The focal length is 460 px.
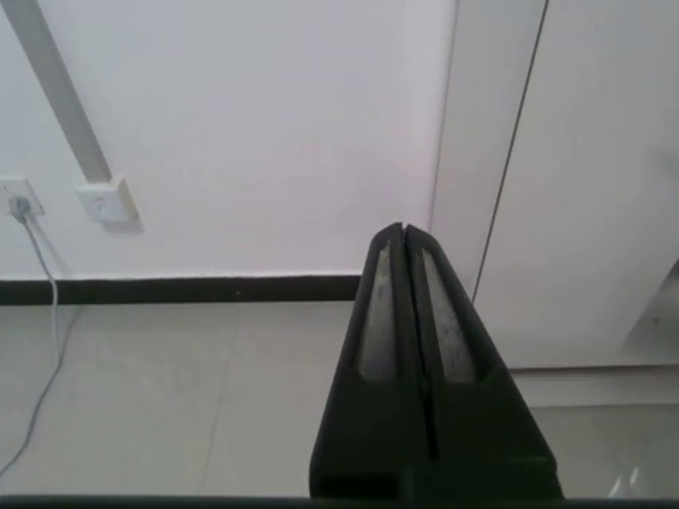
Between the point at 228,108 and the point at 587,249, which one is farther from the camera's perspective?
the point at 228,108

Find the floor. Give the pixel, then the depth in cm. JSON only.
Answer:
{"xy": [170, 398], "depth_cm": 87.3}

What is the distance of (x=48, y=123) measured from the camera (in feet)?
2.503

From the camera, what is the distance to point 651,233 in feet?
1.830

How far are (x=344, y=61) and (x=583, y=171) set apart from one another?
0.392 m

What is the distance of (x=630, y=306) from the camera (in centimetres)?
65.1

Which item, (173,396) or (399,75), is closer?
(399,75)

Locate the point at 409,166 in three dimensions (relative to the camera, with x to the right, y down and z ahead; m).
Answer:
(0.122, -0.156, 0.814)

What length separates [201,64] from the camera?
70.7 centimetres

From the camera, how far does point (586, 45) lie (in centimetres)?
40.5

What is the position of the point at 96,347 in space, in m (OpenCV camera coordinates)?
(-0.489, 0.187, 0.947)

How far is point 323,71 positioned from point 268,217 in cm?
29.2

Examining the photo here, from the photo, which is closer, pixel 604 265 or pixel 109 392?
pixel 604 265

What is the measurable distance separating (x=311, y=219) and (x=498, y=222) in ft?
1.409

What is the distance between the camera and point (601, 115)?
450 mm

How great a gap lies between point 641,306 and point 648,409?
343mm

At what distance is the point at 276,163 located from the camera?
81.1cm

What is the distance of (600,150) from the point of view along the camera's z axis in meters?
0.476
